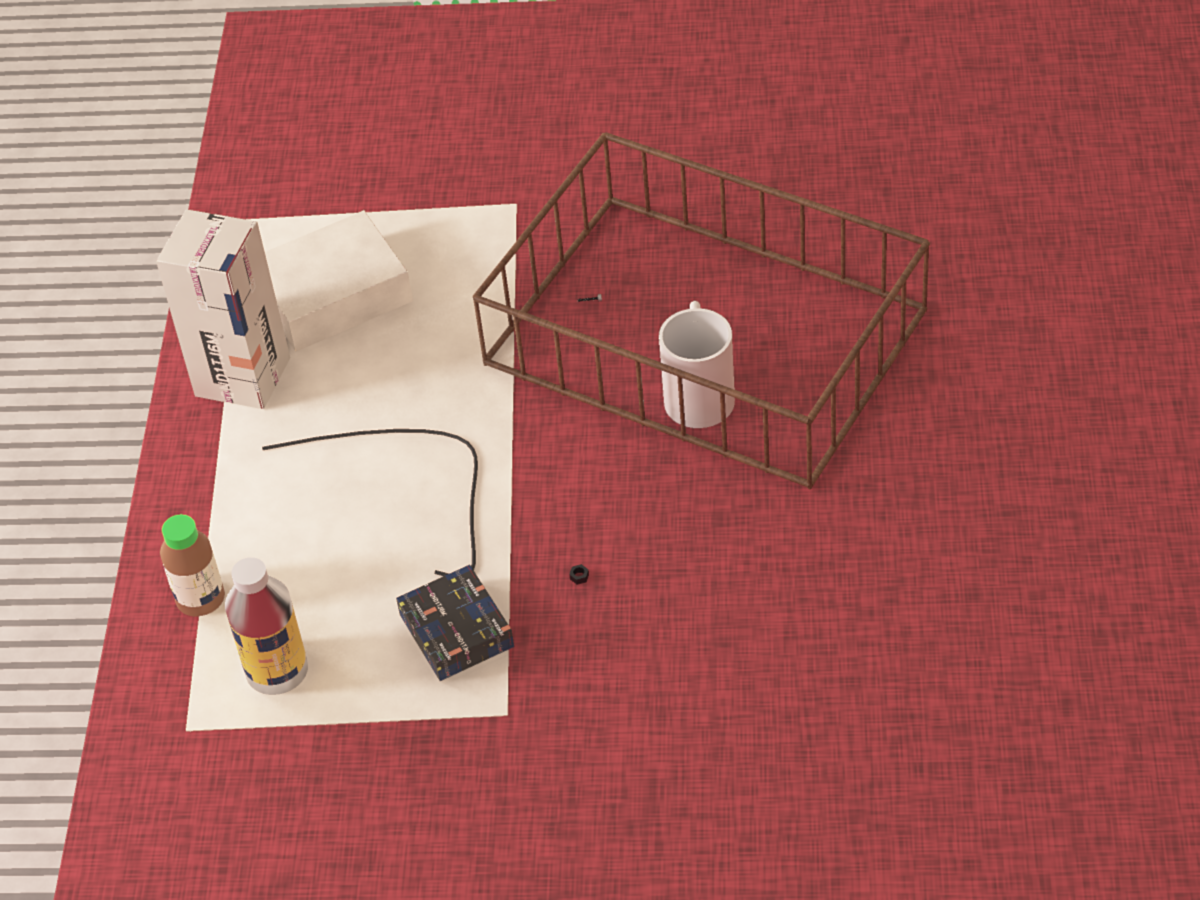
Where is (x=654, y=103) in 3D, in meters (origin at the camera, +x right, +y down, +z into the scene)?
(0.059, -0.378, 2.767)

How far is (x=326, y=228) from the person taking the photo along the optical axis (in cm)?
261.0

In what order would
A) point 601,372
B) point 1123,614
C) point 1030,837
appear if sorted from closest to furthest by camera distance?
point 1030,837
point 1123,614
point 601,372

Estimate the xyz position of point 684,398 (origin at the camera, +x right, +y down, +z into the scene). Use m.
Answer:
(0.081, -0.049, 2.428)

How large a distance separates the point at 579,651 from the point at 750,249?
1.717 ft

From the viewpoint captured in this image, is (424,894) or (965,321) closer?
(424,894)

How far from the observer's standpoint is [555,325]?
2.422 m

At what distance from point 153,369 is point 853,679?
5.802ft

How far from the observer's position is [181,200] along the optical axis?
3.983m

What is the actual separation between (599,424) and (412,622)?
0.305 meters

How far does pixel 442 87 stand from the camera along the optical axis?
9.215ft

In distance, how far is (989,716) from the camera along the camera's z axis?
2.217m

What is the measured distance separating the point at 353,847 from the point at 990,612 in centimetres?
60.7

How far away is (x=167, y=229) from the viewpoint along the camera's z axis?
12.934 feet

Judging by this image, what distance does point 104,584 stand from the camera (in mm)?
3492

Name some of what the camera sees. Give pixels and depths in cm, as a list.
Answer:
- nut (579, 578): 233.8 cm

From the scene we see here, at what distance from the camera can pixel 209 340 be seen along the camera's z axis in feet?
8.047
